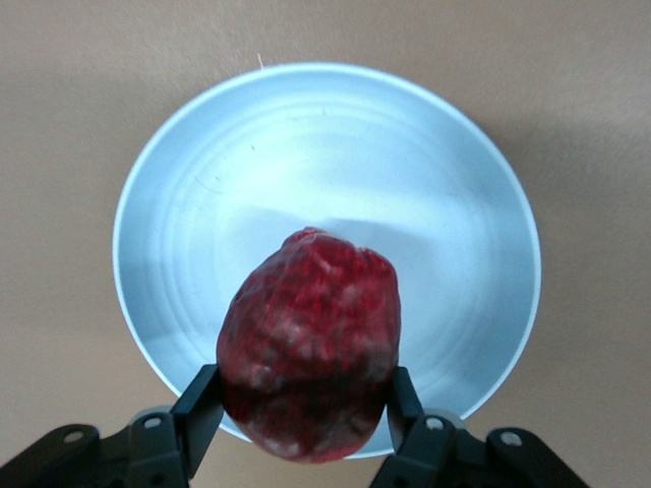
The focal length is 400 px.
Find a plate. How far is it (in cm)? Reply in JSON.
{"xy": [344, 149], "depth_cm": 17.9}
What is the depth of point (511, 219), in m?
0.173
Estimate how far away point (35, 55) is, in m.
0.187
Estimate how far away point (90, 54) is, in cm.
18.5
